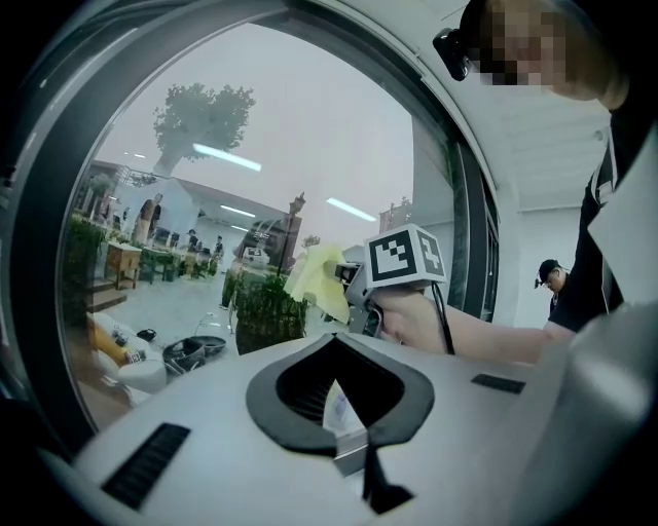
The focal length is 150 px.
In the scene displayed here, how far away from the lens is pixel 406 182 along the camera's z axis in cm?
79.2

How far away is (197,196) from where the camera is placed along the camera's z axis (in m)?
0.436

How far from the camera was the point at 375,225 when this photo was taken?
70.2 centimetres

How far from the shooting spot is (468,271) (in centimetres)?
79.7

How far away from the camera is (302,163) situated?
55.4cm

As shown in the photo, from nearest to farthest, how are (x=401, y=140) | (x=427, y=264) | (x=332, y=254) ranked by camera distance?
1. (x=427, y=264)
2. (x=332, y=254)
3. (x=401, y=140)

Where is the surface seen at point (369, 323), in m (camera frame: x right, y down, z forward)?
(0.051, 0.085, 0.194)

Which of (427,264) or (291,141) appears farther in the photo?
(291,141)

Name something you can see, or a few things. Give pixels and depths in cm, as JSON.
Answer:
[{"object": "cloth", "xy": [321, 280], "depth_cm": 27.7}]

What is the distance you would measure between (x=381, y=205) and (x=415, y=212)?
0.889 feet

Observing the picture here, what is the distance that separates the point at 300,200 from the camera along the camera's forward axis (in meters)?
0.561

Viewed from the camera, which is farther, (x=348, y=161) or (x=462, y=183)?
(x=462, y=183)

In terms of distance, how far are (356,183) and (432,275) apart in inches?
24.57

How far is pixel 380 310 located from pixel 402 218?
0.733 metres

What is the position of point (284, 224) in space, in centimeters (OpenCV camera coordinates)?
(-17.2, -12.8, 55.0)

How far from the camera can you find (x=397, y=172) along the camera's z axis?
0.761 m

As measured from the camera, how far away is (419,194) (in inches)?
33.30

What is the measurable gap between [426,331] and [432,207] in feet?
3.354
